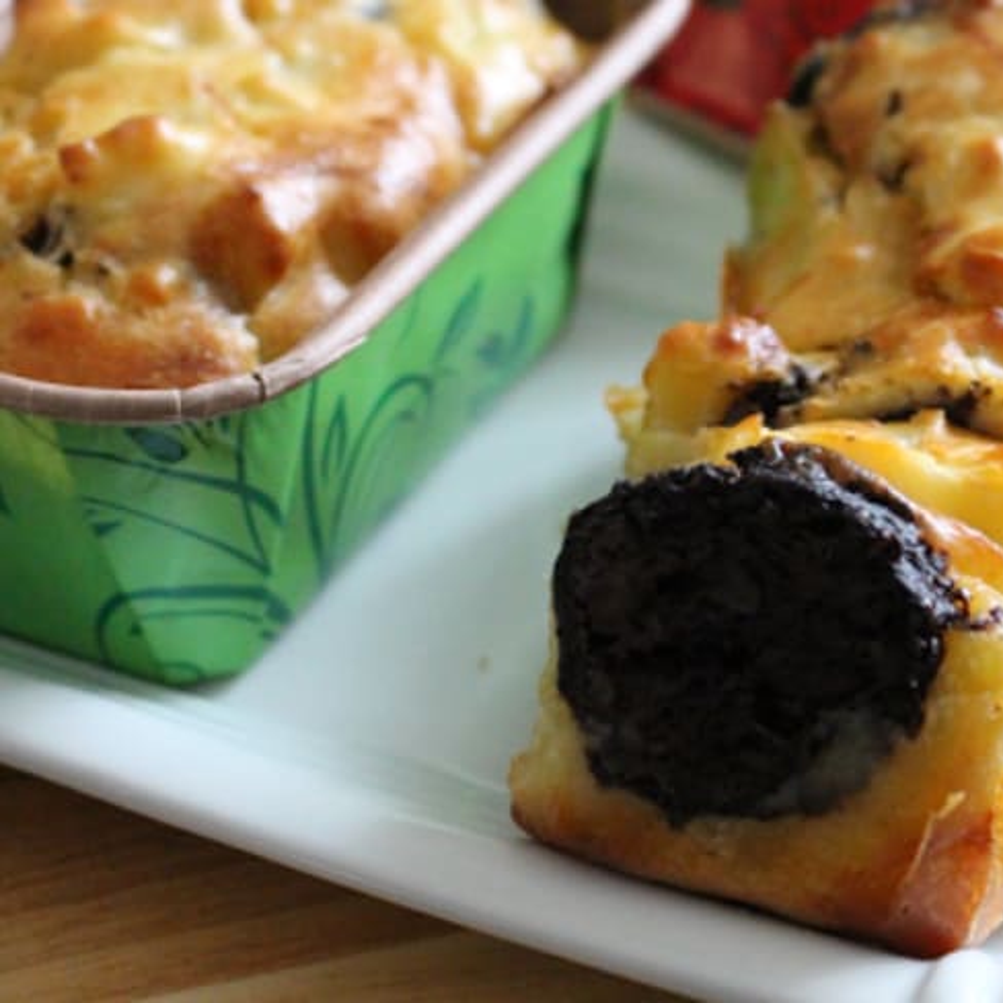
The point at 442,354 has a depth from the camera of 34.0 centimeters.
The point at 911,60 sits 34.1 centimeters from the camera.
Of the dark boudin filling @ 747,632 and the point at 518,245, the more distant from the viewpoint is the point at 518,245.
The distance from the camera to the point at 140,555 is 29.9 centimeters.
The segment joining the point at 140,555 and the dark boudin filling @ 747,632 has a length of 7.0 centimeters.
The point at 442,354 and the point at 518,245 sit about 2.0 centimeters from each other.
